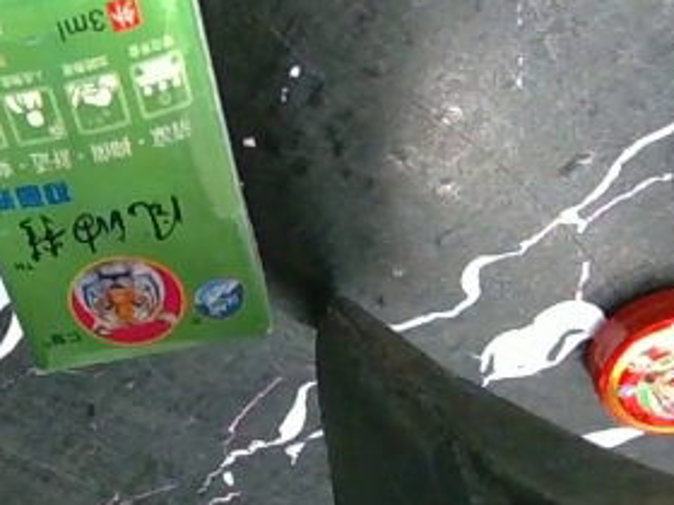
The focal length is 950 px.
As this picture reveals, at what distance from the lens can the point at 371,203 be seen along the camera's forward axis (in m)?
0.143

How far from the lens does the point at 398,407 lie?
10.9 cm

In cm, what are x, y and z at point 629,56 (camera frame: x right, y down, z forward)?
(3.8, -2.6, 13.4)

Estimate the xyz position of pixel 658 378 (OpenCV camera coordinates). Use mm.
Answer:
(49, 19, 160)

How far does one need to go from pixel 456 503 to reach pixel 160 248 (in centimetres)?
4.8

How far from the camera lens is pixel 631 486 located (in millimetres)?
81

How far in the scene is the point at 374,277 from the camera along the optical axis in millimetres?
151

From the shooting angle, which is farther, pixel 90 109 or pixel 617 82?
pixel 617 82

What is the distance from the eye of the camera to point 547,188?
14.5 centimetres

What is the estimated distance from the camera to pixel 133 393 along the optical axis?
161mm

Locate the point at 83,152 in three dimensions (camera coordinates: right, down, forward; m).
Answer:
(-0.030, -0.012, 0.108)

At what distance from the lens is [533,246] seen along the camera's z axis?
5.94 inches

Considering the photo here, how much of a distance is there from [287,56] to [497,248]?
0.046m

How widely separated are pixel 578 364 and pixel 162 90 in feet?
0.301

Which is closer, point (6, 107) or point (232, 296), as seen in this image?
point (6, 107)

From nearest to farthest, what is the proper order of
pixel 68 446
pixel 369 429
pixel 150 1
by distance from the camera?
pixel 150 1 < pixel 369 429 < pixel 68 446

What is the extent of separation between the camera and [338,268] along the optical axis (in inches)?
5.87

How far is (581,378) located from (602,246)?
27mm

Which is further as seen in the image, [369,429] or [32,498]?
[32,498]

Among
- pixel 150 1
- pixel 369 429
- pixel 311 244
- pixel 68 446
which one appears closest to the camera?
pixel 150 1

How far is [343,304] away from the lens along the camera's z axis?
0.145 metres

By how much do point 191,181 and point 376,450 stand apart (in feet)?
0.130
